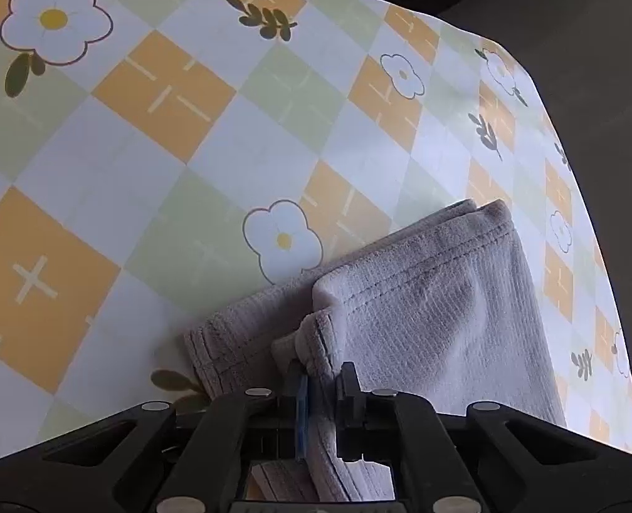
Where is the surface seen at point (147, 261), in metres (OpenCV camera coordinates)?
(-0.065, 0.002, 0.174)

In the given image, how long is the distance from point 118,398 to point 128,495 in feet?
0.310

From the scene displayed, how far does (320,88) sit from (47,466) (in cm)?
24.0

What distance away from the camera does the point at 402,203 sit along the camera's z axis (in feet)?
0.884

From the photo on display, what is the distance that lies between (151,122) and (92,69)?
38 millimetres

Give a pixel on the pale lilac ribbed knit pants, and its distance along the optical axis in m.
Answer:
[429,312], 0.209 m

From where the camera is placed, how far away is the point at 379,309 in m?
0.195

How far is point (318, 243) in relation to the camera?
225 millimetres

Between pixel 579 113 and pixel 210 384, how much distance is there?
1083mm

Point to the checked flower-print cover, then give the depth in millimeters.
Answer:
[78, 161], 167 millimeters

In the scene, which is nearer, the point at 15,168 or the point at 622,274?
the point at 15,168

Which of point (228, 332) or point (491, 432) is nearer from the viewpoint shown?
point (491, 432)

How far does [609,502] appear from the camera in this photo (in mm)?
54

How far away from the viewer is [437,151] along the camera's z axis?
30.8 cm

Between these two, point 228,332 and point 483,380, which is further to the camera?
point 483,380

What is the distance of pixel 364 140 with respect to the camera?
267mm

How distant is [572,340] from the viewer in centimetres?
35.7

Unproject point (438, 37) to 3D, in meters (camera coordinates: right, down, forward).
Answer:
(0.106, -0.191, 0.369)

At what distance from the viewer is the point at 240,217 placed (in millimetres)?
204
